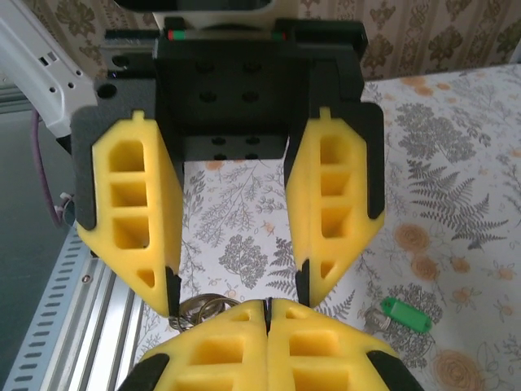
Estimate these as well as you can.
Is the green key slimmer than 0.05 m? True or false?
True
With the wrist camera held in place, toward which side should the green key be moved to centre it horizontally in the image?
Left
